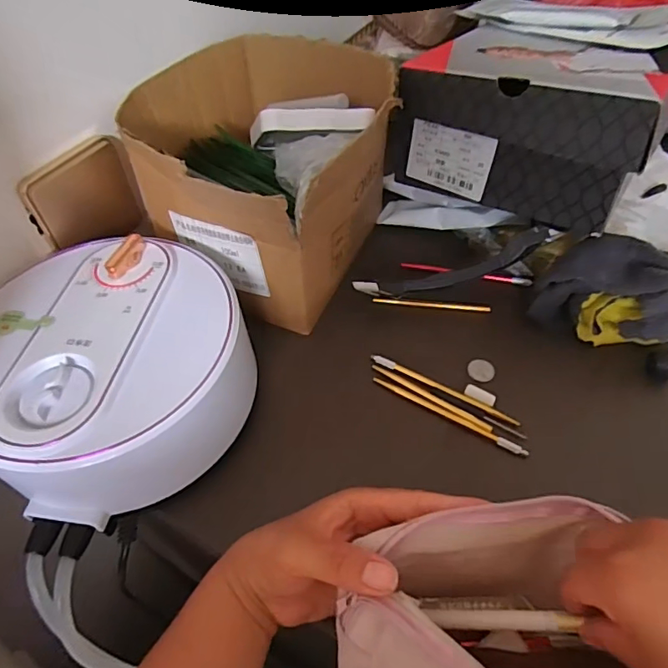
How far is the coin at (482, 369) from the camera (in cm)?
42.8
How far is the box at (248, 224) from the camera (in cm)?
46.6
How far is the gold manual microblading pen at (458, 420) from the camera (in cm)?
40.2
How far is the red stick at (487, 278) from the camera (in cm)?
49.7
